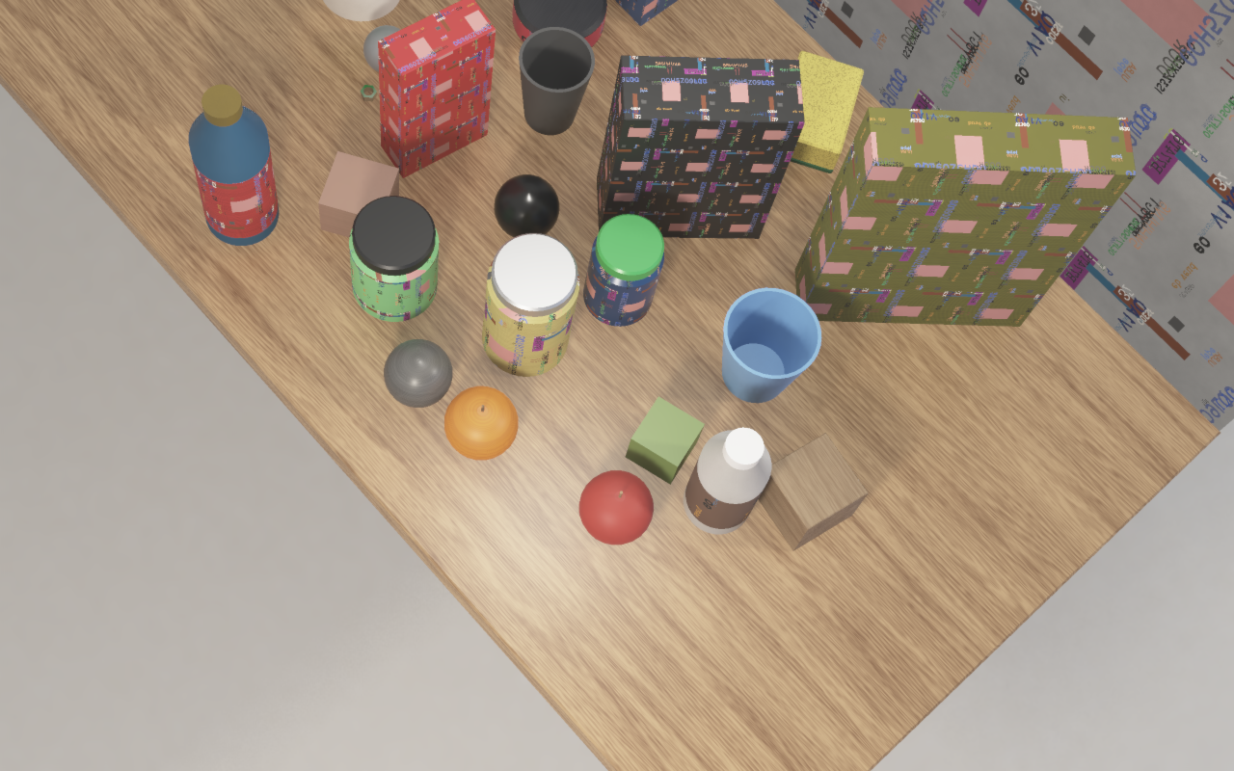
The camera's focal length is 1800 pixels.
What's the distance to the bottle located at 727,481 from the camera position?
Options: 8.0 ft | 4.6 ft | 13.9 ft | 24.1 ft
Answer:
4.6 ft
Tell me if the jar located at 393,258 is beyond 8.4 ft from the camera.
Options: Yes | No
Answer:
No
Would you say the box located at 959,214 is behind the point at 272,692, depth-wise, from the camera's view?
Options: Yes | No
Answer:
No
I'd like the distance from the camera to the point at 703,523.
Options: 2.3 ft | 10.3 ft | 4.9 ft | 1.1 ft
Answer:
4.9 ft
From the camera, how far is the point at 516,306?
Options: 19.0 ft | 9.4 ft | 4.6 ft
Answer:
4.6 ft
